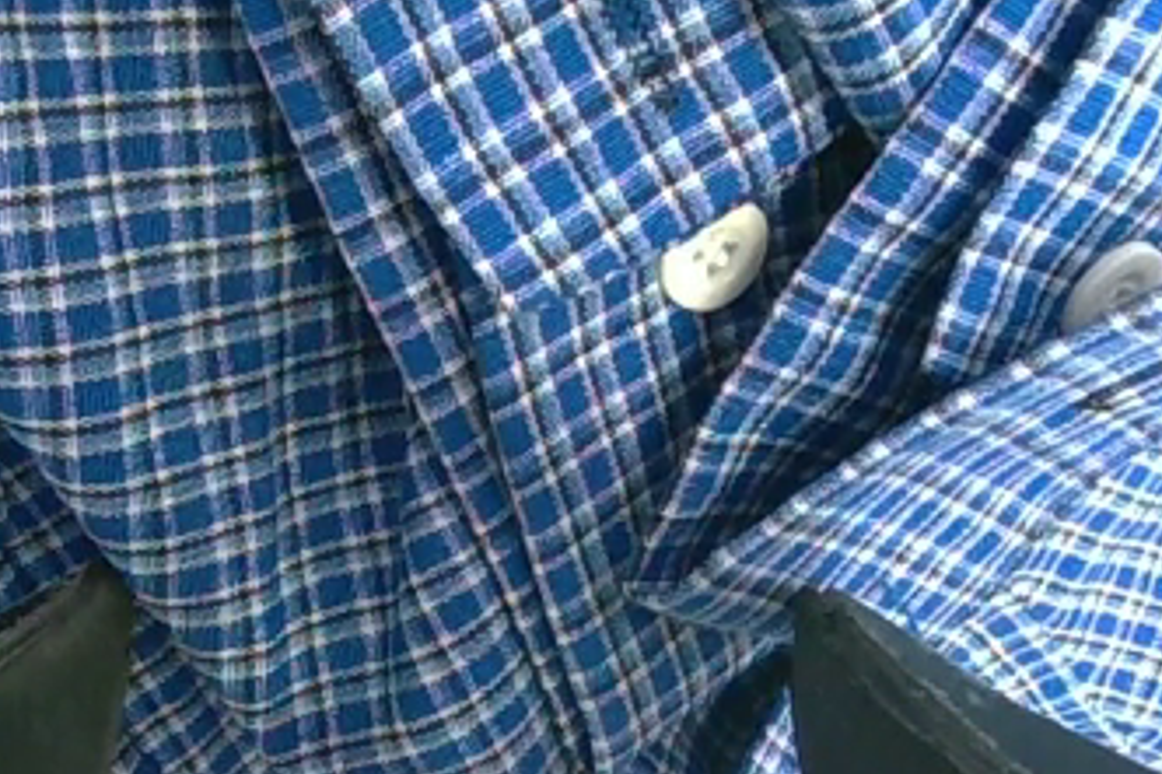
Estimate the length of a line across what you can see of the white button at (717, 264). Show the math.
Actual size ≈ 1.1 cm
Edge pixels: (667, 296), (765, 235)
Size in pixels = √((765 − 667)² + (296 − 235)²) = 115 px
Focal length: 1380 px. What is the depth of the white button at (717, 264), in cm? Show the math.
Distance = focal length × actual size ÷ size in pixels = 1380 × 1.1 ÷ 115 = 13.2 cm
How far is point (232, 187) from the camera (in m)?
0.13
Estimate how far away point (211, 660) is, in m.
0.15
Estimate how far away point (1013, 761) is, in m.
0.09
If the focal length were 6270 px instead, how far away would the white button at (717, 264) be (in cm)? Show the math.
Distance = focal length × actual size ÷ size in pixels = 6270 × 1.1 ÷ 115 = 60.0 cm
